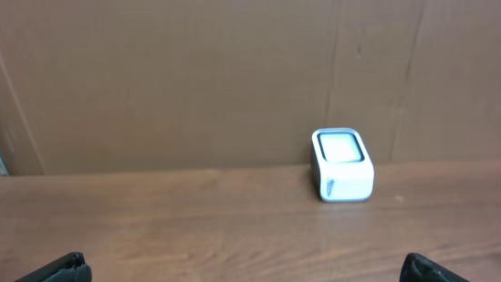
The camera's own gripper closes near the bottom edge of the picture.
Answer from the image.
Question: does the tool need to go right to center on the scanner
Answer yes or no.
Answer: yes

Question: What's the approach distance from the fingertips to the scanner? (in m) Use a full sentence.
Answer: Along the tool axis, the scanner sits beyond the tool tip by 0.379 m.

